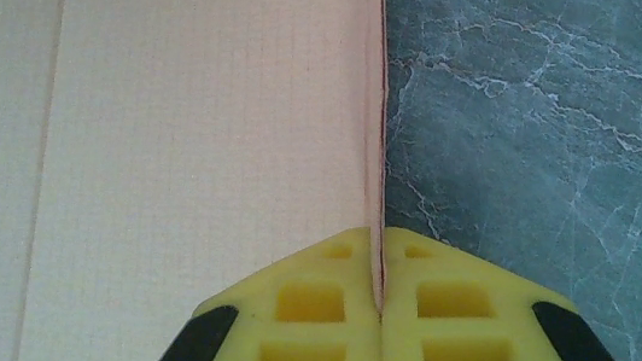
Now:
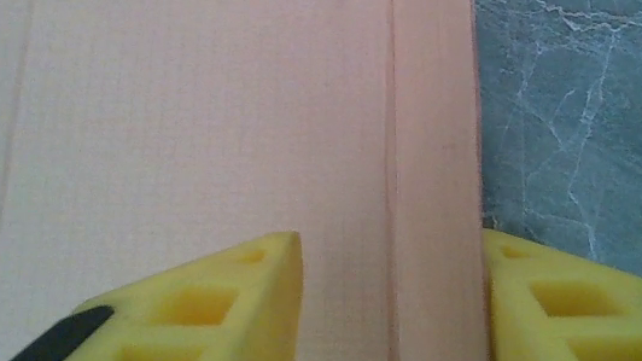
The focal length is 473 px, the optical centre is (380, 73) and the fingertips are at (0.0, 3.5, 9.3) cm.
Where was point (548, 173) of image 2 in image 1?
[595, 281]
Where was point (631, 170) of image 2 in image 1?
out of view
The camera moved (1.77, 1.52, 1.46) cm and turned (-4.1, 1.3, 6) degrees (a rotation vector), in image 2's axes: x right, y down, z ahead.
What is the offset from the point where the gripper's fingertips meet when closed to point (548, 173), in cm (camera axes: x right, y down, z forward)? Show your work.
Same point in image 1: (595, 281)
Lens distortion: small
With the camera's turn undone = (595, 281) rotated by (4.1, -1.3, -6) degrees = (595, 218)
Disparity in x = 595 − 548 = 47 px
Pixels from centre = 595 − 380 = 215 px
Depth = (focal length × move right − pixels from centre × move ahead) ÷ disparity = (473 × 1.77 − 215 × 1.46) ÷ 47 = (837.21 − 313.9) ÷ 47 = 523.31 ÷ 47 = 11.1 cm
Right of the camera = (x − centre x) × depth ÷ focal length = (548 − 380) × 11.1 ÷ 473 = 3.9 cm
Down from the camera = (y − centre y) × depth ÷ focal length = (173 − 73) × 11.1 ÷ 473 = 2.3 cm
Offset = (right, down, depth) − fingertips = (3.9, 2.3, 11.1) − (0.0, 3.5, 9.3) = (3.9, -1.2, 1.8) cm
Between the fingers? no
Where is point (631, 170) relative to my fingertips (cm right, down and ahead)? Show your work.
Same point in image 1: out of view, so can't triangulate
Depth by eye ≈ 10.6 cm
Right of the camera = (x − centre x) × depth ÷ focal length = (631 − 380) × 10.6 ÷ 473 = 5.6 cm
Down from the camera = (y − centre y) × depth ÷ focal length = (170 − 73) × 10.6 ÷ 473 = 2.2 cm
Offset = (right, down, depth) − fingertips = (5.6, 2.2, 10.6) − (0.0, 3.5, 9.3) = (5.6, -1.3, 1.3) cm
Between the fingers? no
